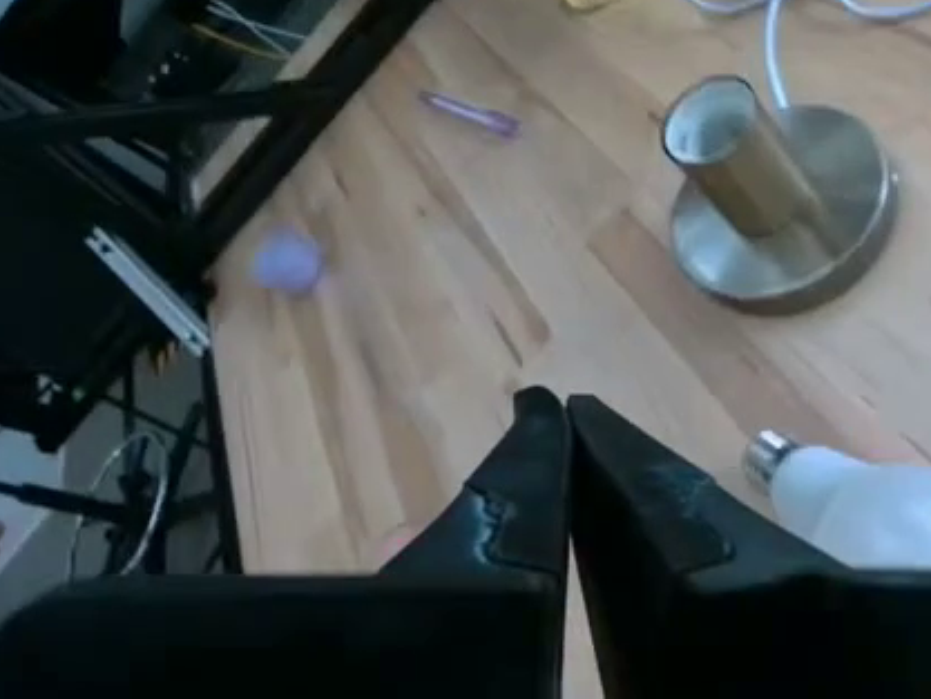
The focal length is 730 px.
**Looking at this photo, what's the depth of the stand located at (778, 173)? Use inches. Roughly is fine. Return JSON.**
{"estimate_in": 11}

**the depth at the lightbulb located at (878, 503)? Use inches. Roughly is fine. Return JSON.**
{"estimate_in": 9}

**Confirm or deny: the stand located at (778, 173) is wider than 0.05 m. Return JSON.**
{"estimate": true}

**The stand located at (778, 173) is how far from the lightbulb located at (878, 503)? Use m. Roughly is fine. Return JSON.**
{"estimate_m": 0.13}

